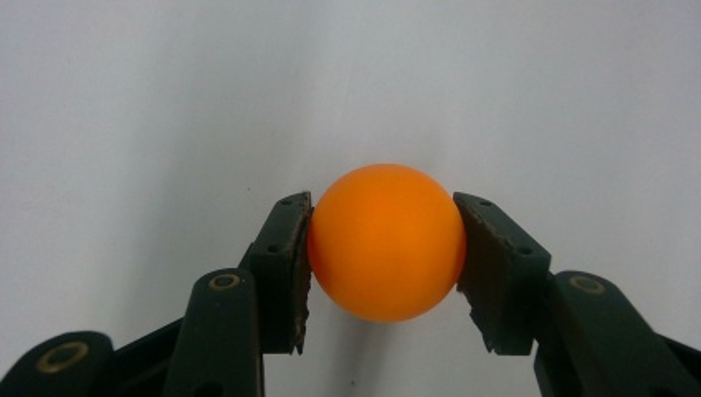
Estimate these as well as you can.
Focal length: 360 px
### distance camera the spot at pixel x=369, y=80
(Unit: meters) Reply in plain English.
The spot at pixel x=369, y=80 has a depth from the camera of 0.153 meters.

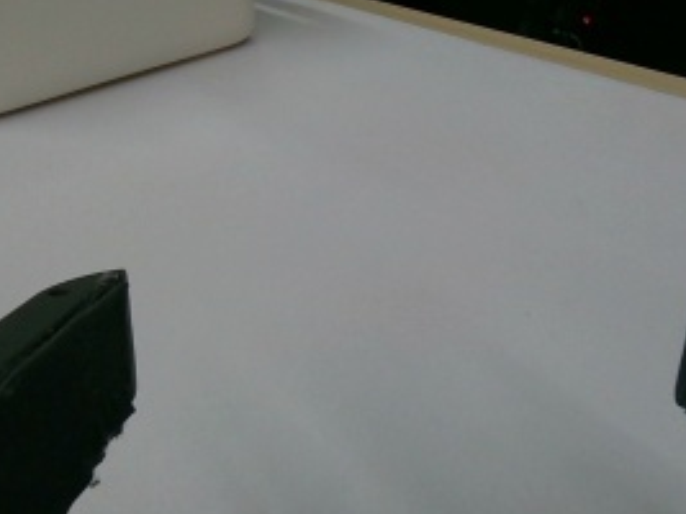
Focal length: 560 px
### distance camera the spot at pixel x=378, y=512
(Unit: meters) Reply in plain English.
The spot at pixel x=378, y=512 has a depth from the camera of 0.157 meters.

